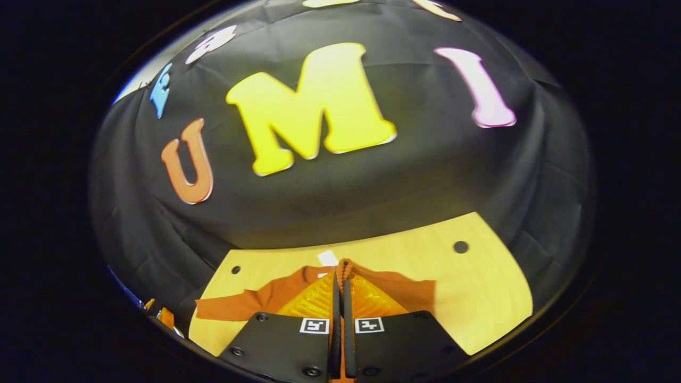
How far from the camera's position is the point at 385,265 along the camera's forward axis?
0.462 metres

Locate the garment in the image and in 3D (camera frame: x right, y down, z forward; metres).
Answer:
[255,303], at (-0.275, 0.392, 0.394)

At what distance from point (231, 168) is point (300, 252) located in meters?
0.414

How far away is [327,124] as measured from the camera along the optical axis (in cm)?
35.2

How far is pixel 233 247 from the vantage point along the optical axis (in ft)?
2.147

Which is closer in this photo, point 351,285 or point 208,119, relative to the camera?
point 351,285

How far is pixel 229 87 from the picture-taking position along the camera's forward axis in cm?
29.7

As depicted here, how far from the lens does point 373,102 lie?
1.055ft

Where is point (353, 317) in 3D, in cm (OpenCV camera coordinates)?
(0.6, 7.8, 7.3)

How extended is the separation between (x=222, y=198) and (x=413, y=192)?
0.599 meters

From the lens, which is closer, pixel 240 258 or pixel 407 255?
pixel 407 255

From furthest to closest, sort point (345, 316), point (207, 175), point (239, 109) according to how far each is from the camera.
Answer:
point (207, 175) > point (239, 109) > point (345, 316)

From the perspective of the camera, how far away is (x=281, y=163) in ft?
1.326

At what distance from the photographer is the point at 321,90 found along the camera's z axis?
312 millimetres

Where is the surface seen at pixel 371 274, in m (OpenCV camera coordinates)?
(0.083, 0.249, 0.427)

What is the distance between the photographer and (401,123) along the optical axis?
34.1 centimetres

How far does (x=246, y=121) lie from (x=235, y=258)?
2.185ft

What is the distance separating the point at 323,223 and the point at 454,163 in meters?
0.432
